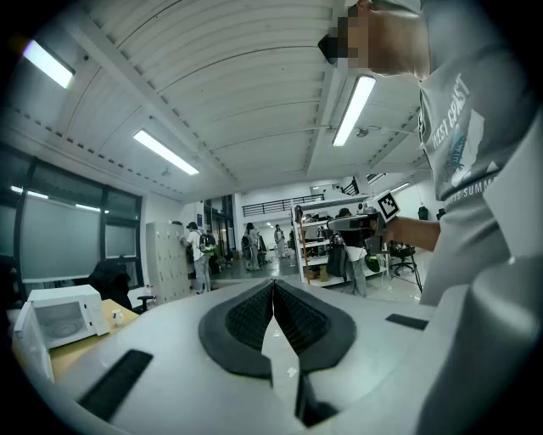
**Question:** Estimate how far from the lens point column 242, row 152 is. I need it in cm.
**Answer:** I'd estimate 220.8 cm.

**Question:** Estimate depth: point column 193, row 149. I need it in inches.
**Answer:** Depth: 63.7 in.

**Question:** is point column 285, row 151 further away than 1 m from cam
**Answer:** yep

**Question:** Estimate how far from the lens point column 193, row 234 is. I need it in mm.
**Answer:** Its depth is about 2534 mm.

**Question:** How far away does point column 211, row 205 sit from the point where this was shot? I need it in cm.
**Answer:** I'd estimate 462.3 cm.

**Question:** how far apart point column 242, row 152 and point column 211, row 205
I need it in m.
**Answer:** Around 3.077 m.

